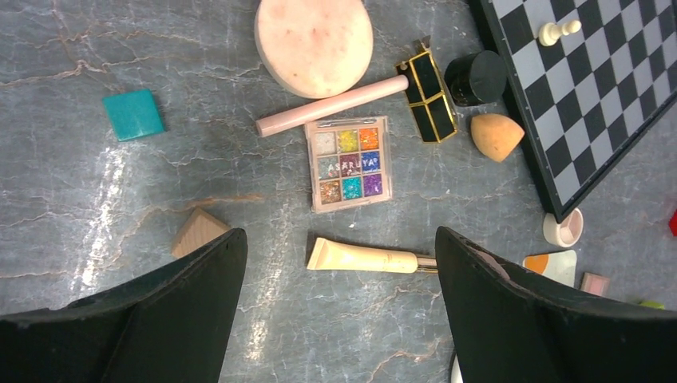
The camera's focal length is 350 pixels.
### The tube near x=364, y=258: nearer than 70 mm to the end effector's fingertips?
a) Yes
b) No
b

